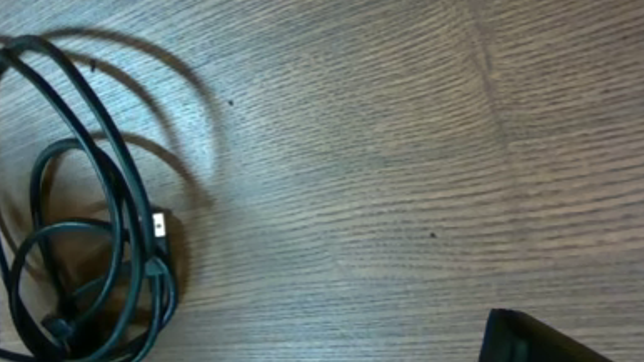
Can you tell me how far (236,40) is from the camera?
22.3 cm

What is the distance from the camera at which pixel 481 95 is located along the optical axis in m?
0.20

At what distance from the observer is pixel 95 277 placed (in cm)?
29.1

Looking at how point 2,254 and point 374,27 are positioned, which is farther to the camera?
point 2,254

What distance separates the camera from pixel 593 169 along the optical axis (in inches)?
7.78

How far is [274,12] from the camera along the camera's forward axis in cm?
21.4

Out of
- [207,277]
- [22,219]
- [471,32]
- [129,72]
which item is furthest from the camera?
[22,219]

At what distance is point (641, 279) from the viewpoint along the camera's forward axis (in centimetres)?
20.4

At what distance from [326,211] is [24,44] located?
17.9 centimetres

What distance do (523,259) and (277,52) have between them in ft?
0.40

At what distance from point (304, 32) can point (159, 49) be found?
7.1 centimetres

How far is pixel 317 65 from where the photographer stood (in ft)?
0.71

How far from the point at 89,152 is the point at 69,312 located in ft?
0.34

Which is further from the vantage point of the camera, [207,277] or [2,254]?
[2,254]

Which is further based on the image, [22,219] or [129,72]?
[22,219]

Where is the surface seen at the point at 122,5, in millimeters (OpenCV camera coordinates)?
(-92, -81, 235)

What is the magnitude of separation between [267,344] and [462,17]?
6.70 inches

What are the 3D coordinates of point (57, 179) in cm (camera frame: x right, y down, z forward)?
(-14.5, 0.0, 28.0)

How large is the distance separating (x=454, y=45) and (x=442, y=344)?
120 millimetres

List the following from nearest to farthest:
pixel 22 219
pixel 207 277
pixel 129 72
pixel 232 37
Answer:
pixel 232 37 → pixel 129 72 → pixel 207 277 → pixel 22 219

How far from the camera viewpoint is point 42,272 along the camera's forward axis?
30.6cm

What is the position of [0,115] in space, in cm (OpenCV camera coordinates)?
(-18.2, -3.6, 28.1)

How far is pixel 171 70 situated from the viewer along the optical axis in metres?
0.24
